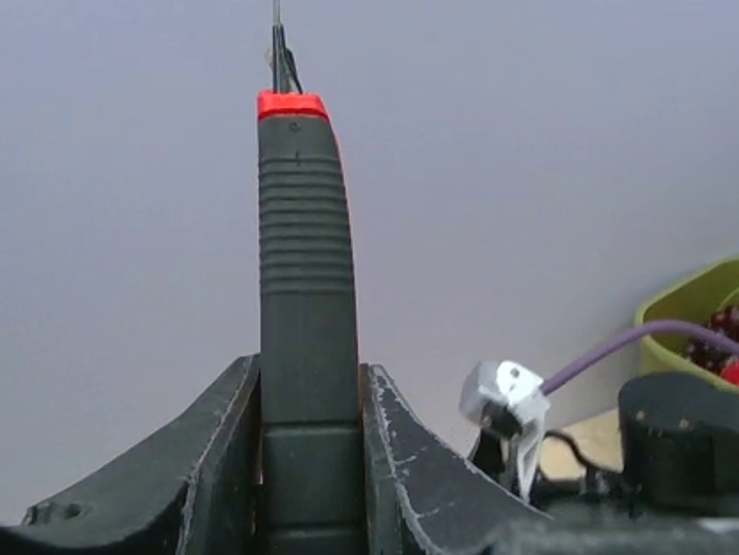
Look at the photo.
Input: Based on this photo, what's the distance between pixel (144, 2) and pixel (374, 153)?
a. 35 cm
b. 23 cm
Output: b. 23 cm
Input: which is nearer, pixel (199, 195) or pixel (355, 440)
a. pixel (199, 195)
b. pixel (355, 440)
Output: b. pixel (355, 440)
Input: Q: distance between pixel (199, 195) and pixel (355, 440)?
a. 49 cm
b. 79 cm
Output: a. 49 cm
